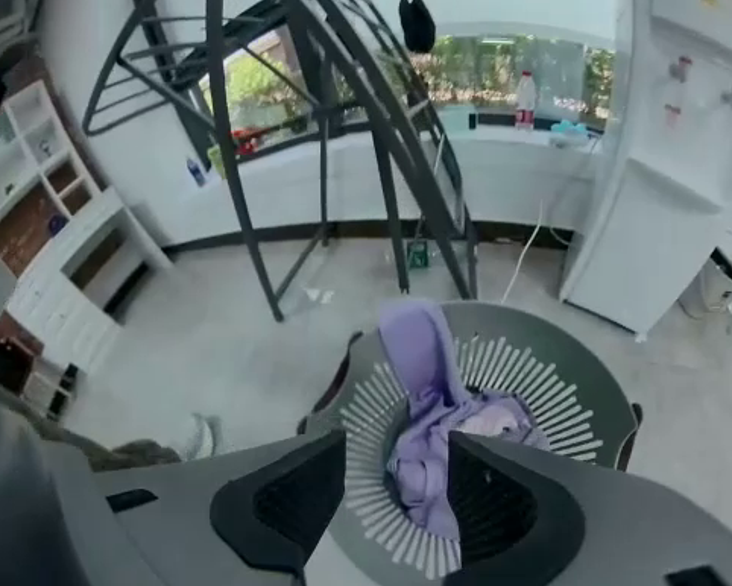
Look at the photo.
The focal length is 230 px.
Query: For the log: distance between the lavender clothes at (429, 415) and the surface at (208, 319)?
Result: 0.966 m
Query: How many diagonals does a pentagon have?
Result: A pentagon has five diagonals.
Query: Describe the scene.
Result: A gripper's two dark fingers reach over a grey slotted basket with lavender fabric in it. Behind it is a dark metal frame near windows that look out on greenery. White shelving stands on the left and a tall white unit on the right.
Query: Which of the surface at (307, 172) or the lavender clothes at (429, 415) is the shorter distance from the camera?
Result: The lavender clothes at (429, 415)
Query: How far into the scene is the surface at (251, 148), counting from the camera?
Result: 1.227 m
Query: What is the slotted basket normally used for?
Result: Holding laundry
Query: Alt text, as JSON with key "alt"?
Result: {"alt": "A gripper above a grey slotted basket holding lavender fabric, in a room with white walls and windows"}
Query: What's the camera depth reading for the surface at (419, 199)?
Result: 0.350 m
